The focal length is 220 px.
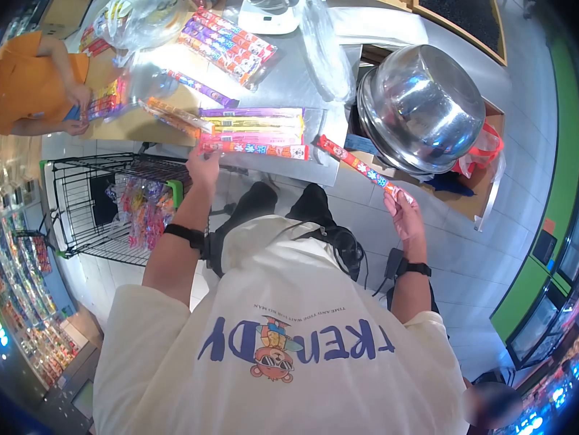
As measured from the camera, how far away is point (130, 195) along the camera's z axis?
812mm

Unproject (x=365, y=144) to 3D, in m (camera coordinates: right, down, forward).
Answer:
(0.231, -0.220, 0.622)

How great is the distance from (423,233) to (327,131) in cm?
34.5

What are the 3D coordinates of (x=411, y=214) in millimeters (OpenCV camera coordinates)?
(302, -7, 492)

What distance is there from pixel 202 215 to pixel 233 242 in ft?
0.443

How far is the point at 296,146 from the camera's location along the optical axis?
51.3 cm

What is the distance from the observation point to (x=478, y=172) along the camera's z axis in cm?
56.4

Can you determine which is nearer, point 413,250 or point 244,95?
point 413,250

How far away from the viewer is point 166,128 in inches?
22.28

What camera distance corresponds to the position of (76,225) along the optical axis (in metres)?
0.750

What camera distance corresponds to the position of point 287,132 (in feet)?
1.705

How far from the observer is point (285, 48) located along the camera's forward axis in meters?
0.455

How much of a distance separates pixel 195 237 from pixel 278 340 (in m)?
0.234

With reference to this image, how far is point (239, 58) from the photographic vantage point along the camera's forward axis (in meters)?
0.437

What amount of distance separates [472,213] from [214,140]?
0.847 m

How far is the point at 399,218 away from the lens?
0.528 metres

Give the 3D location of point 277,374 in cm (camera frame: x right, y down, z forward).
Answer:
(-1.1, 16.7, 19.4)

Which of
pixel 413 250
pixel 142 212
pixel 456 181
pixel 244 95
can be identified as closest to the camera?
pixel 413 250

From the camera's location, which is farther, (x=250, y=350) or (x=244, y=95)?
(x=244, y=95)

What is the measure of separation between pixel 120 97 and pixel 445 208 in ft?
6.423

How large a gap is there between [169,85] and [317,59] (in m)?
0.433

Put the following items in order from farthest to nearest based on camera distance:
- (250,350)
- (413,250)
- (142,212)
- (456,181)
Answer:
(142,212), (456,181), (413,250), (250,350)
